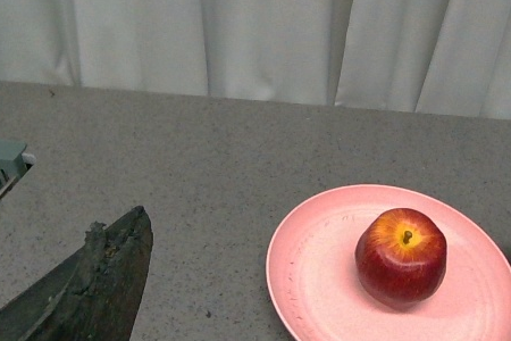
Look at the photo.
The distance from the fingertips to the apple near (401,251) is 29cm.
